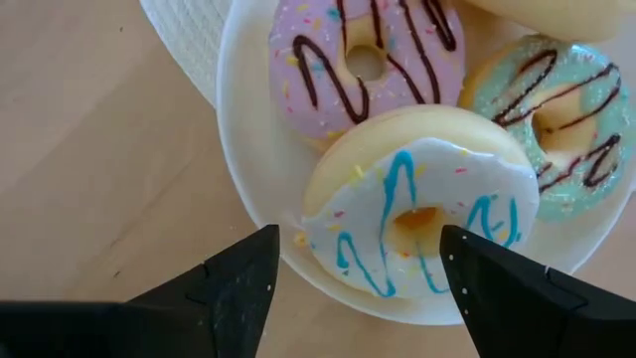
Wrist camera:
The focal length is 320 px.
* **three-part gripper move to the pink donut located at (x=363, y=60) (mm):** right by 8 / up by 58 / forward by 51
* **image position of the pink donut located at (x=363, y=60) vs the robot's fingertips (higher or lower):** higher
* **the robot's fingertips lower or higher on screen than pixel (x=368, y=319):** higher
